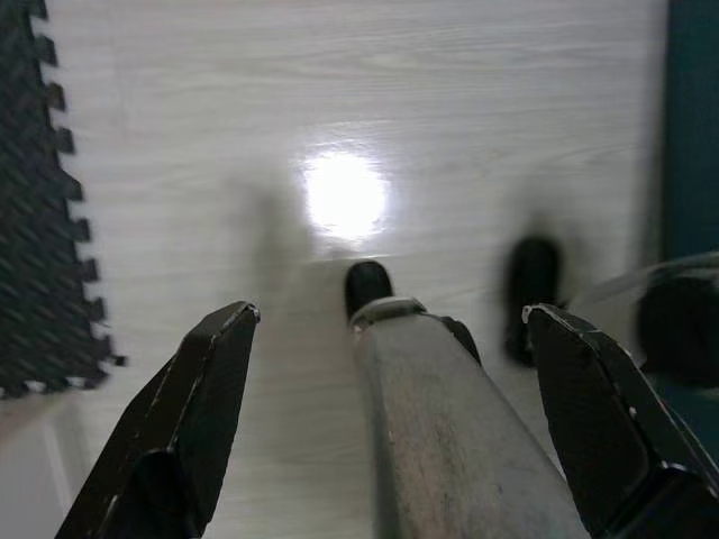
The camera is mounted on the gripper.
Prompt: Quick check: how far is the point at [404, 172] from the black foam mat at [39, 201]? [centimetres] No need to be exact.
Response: 46 centimeters

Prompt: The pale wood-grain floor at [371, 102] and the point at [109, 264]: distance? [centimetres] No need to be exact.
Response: 41 centimeters

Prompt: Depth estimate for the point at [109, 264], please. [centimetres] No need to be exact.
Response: 61 centimeters

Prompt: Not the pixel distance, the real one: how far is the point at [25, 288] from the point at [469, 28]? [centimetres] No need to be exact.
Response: 65 centimeters

